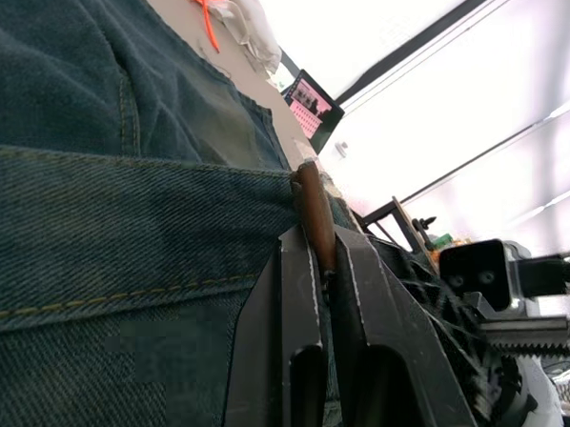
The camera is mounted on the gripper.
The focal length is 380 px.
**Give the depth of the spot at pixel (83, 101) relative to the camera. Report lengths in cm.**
18.0 cm

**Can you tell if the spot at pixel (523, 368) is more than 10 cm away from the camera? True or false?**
True

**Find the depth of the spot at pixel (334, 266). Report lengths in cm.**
8.3 cm

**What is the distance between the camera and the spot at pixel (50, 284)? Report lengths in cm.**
8.7 cm

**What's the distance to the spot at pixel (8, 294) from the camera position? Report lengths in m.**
0.084 m

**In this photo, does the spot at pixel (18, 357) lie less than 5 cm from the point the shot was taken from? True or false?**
False

